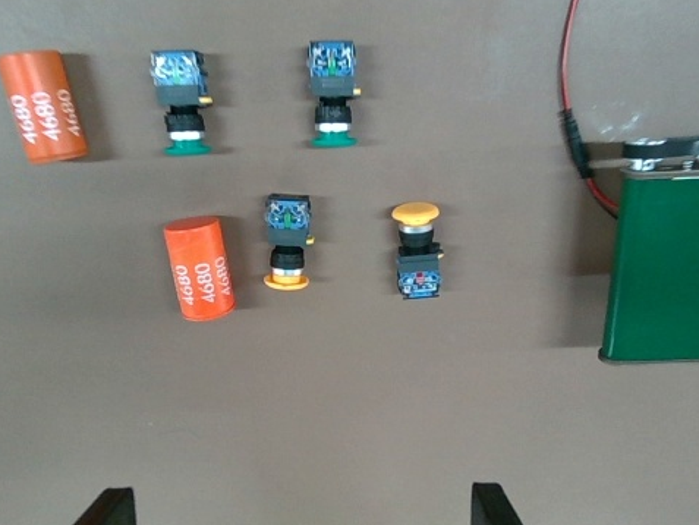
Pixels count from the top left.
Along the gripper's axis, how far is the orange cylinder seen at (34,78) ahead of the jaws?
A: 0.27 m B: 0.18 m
A: 0.27 m
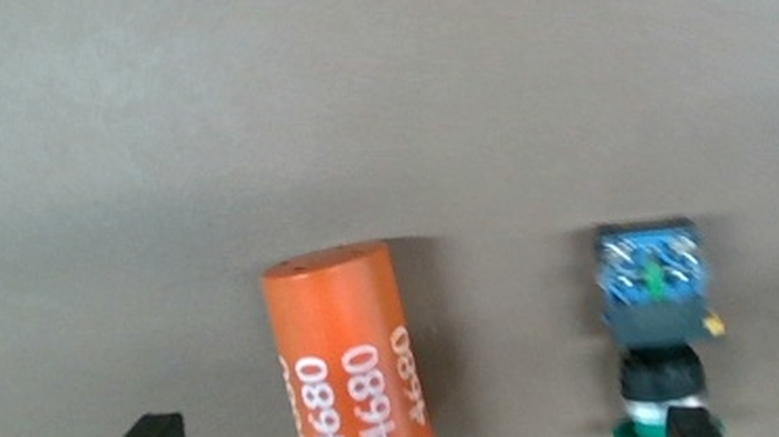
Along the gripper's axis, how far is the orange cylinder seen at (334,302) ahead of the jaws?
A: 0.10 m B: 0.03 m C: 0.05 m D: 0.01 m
A: 0.10 m
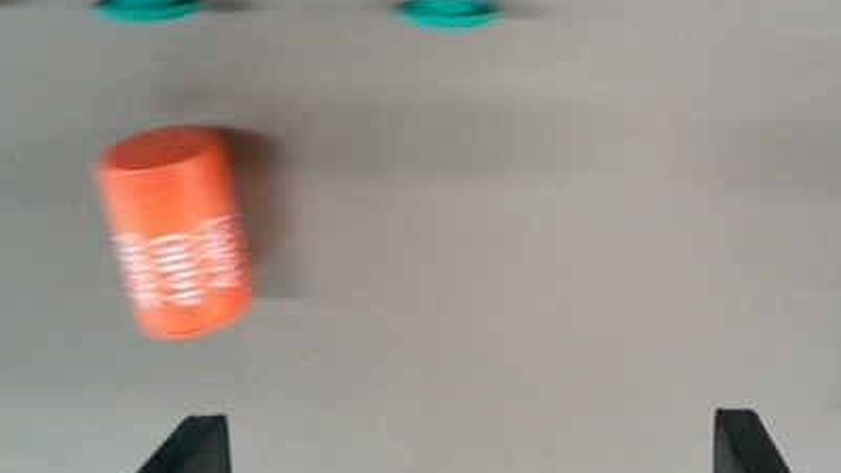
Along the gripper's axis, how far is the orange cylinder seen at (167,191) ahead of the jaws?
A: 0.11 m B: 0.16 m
B: 0.16 m
